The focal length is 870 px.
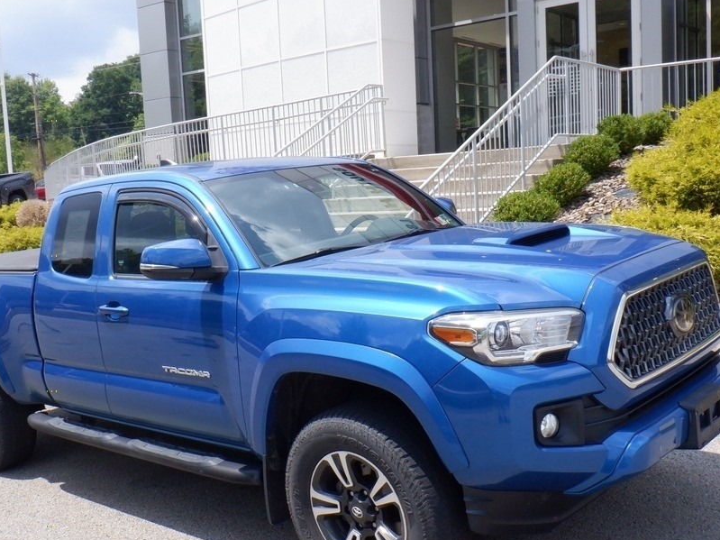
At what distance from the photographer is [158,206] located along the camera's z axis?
15.4 feet

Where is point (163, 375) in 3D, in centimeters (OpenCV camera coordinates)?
(-101, 54, 442)

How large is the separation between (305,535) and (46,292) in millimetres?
2289

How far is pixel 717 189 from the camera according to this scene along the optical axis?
345 inches

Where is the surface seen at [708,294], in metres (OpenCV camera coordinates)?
(1.69, 0.12, 4.28)

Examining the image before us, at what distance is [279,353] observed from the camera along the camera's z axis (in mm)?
3736

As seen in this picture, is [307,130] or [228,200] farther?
[307,130]

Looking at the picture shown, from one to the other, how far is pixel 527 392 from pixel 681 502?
1.86 meters

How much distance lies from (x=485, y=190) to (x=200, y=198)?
8.24 m

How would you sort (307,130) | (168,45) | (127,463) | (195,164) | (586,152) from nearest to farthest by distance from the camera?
(195,164)
(127,463)
(586,152)
(307,130)
(168,45)

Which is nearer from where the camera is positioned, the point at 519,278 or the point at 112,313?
the point at 519,278

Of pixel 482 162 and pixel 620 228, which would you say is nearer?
pixel 620 228

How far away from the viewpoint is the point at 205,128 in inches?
930

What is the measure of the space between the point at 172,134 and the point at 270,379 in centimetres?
1821

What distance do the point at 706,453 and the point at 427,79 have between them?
15700 mm

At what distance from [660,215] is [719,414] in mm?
4789

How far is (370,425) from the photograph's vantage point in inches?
139

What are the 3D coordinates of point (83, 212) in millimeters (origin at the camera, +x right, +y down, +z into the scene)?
(-1640, -342, 5114)

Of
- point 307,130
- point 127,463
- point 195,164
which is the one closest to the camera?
point 195,164

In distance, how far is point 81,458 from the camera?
6.24m

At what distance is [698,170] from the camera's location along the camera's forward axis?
878 cm

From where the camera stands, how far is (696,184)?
346 inches

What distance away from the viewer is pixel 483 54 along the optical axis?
70.0ft
